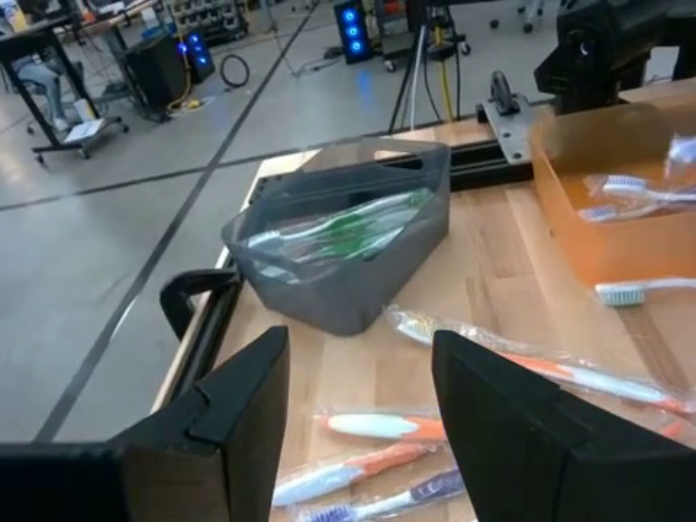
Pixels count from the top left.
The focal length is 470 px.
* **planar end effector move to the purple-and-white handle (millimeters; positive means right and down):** (60, 155)
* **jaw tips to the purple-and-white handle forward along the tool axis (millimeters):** 112
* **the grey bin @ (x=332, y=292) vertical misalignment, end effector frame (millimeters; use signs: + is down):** 90
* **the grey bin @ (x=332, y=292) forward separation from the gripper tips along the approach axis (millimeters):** 243
